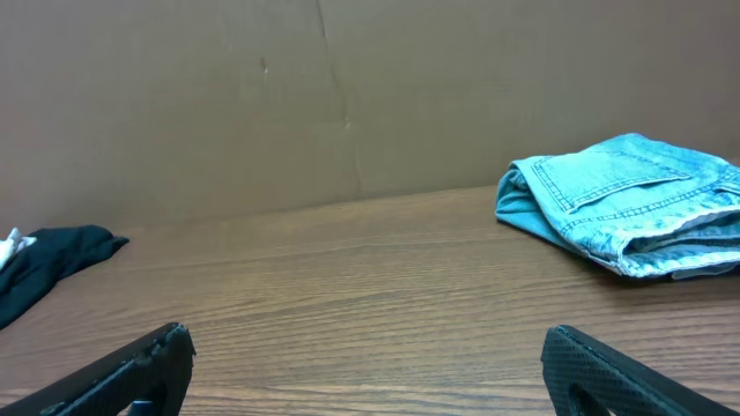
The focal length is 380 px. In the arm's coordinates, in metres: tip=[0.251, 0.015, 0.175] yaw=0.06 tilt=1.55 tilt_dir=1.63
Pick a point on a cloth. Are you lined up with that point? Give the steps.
Cloth: pixel (630, 201)
Where the gripper would land if lowered straight down: below the image
Offset right in the image ≈ 0.251 m
Offset up in the image ≈ 0.278 m
Image right, in the arm's axes = (cos(yaw), sin(yaw)) = (cos(0.06), sin(0.06)) = (0.998, 0.060)
Image up, in the arm's axes = (-sin(yaw), cos(yaw)) = (-0.060, 0.998)
Move = offset right * image right + offset up * image up = 0.251 * (0.998, 0.060) + 0.278 * (-0.060, 0.998) = (0.234, 0.293) m
New position = tip + move = (0.251, 0.015) + (0.234, 0.293) = (0.485, 0.308) m
Length of the move = sqrt(0.234^2 + 0.293^2) = 0.375 m
Lined up (within 0.02 m)? 0.375 >= 0.02, so no
